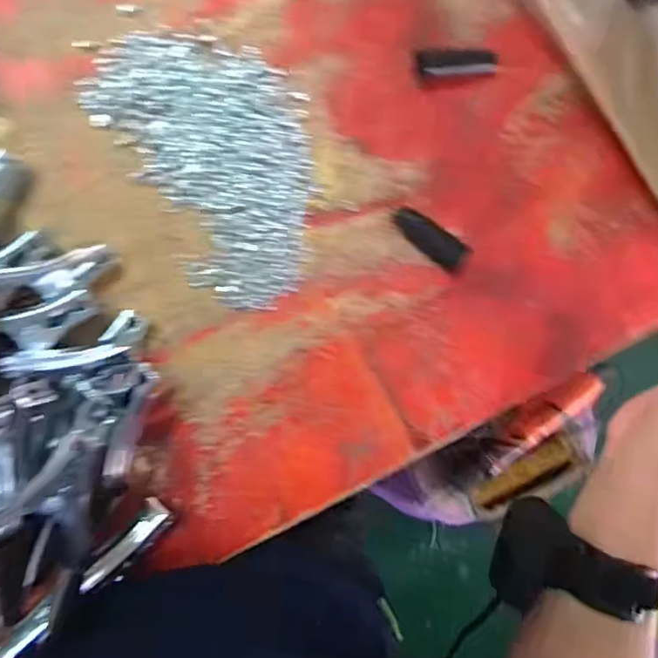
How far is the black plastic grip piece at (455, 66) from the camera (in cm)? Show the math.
Edge pixels: (413, 64), (498, 64)
Real size: about 6.4 cm
Size in the image = 498 - 413 = 85 px
Focal length: about 550 px
Distance = focal length * real size / size in the image = 550 * 6.4 / 85 = 41.4 cm
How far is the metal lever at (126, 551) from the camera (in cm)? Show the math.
Edge pixels: (165, 505), (82, 594)
Real size: about 8.5 cm
Size in the image = sqrt((165 - 82)^2 + (594 - 505)^2) = 122 px
Distance = focal length * real size / size in the image = 550 * 8.5 / 122 = 38.3 cm
